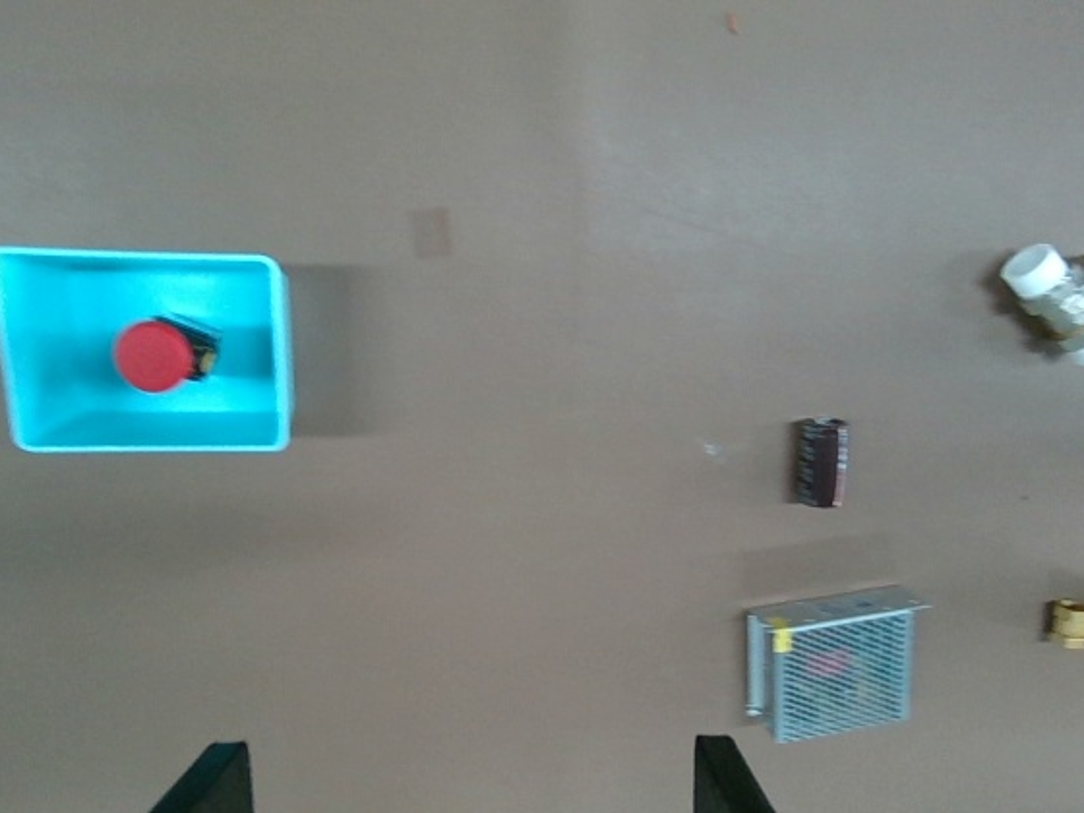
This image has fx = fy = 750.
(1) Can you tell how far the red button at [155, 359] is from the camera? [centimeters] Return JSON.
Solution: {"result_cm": 39.6}
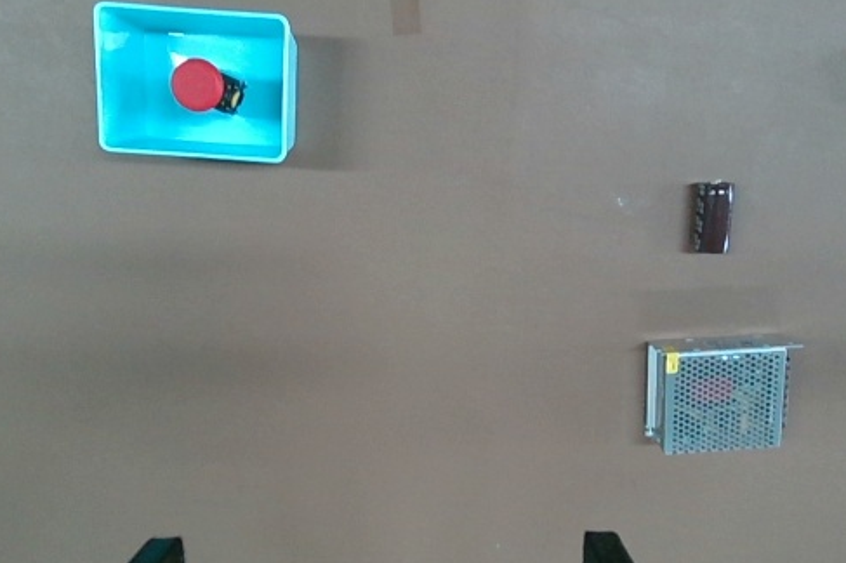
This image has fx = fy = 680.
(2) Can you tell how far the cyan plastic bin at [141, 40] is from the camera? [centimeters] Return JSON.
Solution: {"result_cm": 55.4}
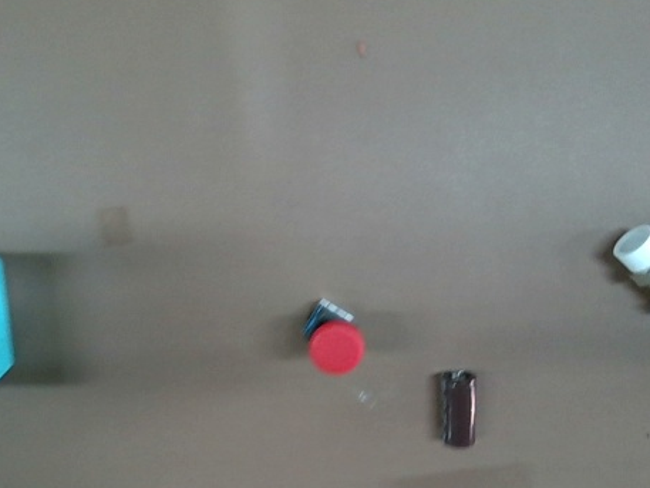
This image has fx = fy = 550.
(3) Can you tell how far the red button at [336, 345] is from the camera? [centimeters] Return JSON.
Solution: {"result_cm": 38.6}
